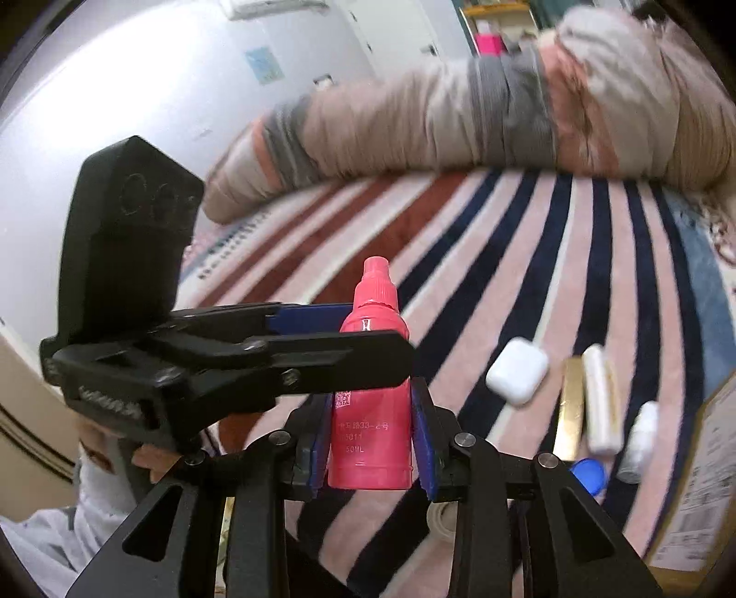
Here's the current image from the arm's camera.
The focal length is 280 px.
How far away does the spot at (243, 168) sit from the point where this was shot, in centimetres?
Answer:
66.4
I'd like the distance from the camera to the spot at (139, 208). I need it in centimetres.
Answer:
8.2
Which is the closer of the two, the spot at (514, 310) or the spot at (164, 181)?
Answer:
spot at (164, 181)
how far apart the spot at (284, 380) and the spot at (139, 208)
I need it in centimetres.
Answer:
9.6
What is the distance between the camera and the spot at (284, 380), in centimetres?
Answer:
7.1
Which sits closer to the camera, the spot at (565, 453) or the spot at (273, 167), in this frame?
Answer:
spot at (565, 453)
